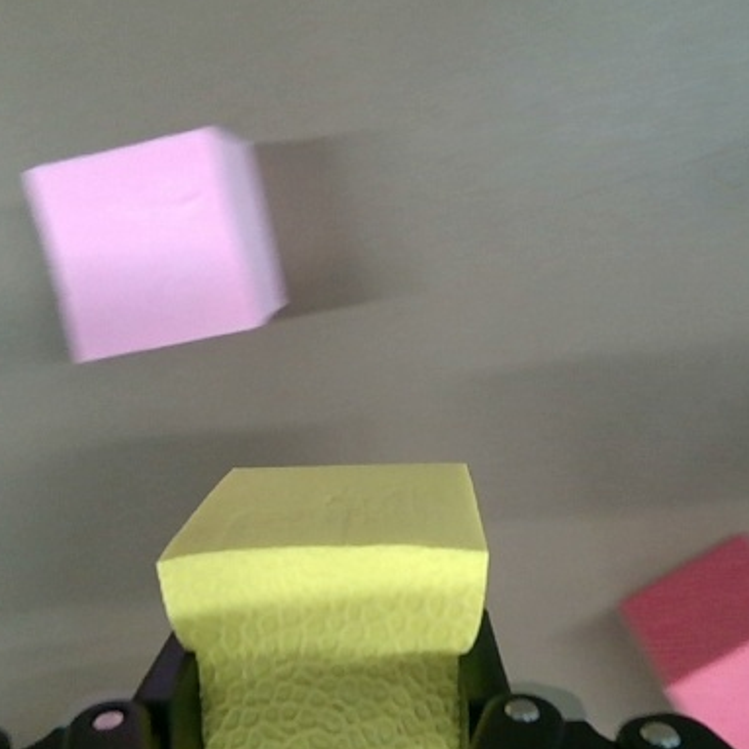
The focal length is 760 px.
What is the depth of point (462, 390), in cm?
30.1
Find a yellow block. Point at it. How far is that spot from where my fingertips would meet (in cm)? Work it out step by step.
Where the fingertips would meet: pixel (334, 644), depth ≈ 16.4 cm
Yellow block: pixel (325, 585), depth ≈ 13.4 cm
Ahead = object depth − fingertip depth = 13.4 − 16.4 = -3.0 cm
Right of the fingertips ≈ 0.0 cm
Down from the fingertips ≈ -2.1 cm
Straight-line distance = √(ahead² + right² + down²) = √((-3.0)² + 0.0² + (-2.1)²) = 3.7 cm
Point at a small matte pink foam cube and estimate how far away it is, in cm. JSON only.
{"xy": [746, 654], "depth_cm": 26.1}
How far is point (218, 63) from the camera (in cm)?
27.7
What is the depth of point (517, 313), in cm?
29.5
